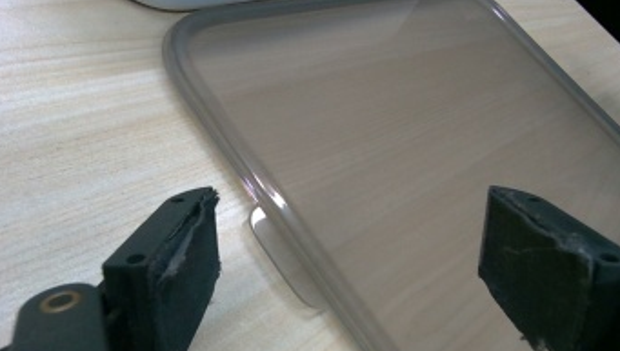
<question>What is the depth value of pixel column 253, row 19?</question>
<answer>21.2 cm.</answer>
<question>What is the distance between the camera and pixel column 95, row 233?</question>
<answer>12.5 cm.</answer>
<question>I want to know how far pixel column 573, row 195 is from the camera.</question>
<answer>24.9 cm.</answer>
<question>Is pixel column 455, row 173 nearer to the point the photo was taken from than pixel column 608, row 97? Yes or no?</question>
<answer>Yes.</answer>
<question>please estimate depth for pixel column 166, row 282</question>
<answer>6.9 cm.</answer>
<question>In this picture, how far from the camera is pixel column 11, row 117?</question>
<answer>13.4 cm.</answer>
